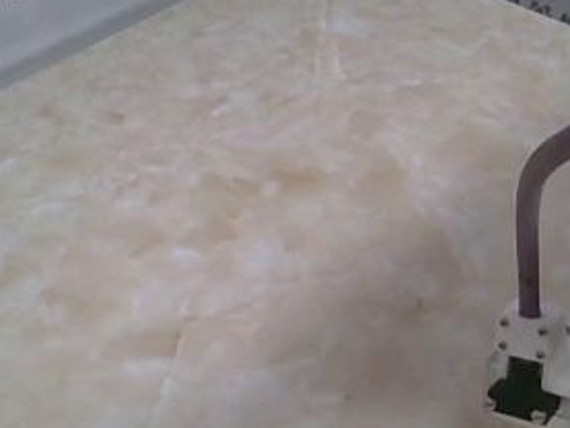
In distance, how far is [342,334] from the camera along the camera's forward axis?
17.28 inches

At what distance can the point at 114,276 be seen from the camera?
0.463 metres

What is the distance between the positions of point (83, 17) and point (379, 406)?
1.439ft

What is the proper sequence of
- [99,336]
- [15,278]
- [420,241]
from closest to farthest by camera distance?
1. [99,336]
2. [15,278]
3. [420,241]

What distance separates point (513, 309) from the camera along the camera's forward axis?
11.07 inches

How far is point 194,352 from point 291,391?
0.056m

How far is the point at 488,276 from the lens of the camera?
1.575 feet

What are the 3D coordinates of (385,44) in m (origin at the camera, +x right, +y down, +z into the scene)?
(0.084, -0.138, 0.683)

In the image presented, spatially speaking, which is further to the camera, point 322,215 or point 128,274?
point 322,215

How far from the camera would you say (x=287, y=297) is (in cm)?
45.8

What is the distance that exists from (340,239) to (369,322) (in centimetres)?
6.8

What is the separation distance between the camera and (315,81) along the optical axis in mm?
631

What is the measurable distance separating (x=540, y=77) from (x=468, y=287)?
25.8 cm

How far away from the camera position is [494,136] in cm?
58.9

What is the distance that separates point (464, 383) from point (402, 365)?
3.4 centimetres

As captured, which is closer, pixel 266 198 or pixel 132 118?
pixel 266 198

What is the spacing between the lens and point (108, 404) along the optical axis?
39.6cm

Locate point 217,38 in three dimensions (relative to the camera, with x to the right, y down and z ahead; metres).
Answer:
(-0.054, -0.140, 0.672)

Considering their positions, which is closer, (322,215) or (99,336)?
(99,336)

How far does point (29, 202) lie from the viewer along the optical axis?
50.6cm

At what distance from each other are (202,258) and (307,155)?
4.86 inches

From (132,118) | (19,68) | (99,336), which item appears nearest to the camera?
(99,336)

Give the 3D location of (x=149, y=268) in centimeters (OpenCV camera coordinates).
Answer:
(-7.8, 3.2, 46.9)
